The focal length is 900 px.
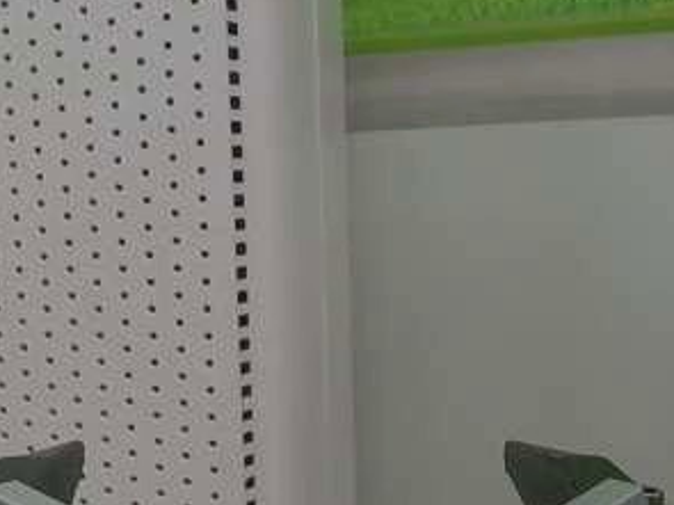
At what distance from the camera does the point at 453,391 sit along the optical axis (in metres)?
1.030

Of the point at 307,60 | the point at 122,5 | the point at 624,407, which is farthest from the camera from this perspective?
the point at 624,407

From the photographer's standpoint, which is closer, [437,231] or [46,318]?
[46,318]

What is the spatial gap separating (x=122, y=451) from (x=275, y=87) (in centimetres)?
23.4

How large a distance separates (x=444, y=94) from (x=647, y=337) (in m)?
0.337

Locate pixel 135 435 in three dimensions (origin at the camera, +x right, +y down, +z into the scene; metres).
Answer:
(-0.121, 0.109, 0.529)

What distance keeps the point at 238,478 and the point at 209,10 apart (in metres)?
0.269

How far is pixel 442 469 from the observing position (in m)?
1.040

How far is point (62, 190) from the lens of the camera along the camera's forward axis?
20.53 inches

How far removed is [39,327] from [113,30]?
18.2 cm

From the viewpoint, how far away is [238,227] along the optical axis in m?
0.519

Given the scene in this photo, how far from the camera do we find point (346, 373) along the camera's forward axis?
744mm

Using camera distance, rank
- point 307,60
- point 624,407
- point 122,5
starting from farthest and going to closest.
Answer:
1. point 624,407
2. point 307,60
3. point 122,5

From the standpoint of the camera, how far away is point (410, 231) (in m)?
1.019

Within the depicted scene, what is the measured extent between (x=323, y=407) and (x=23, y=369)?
0.205 m

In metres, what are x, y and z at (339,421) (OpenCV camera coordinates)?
(0.000, 0.133, 0.709)

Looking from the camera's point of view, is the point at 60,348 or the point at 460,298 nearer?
the point at 60,348

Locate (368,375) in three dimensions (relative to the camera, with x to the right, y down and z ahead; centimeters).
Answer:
(3.4, 14.2, 104.3)

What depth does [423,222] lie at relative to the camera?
3.332ft

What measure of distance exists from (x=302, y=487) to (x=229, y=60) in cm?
25.9

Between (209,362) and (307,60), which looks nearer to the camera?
(209,362)

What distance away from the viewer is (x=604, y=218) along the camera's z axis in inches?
38.73

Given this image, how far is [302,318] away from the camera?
1.816 feet
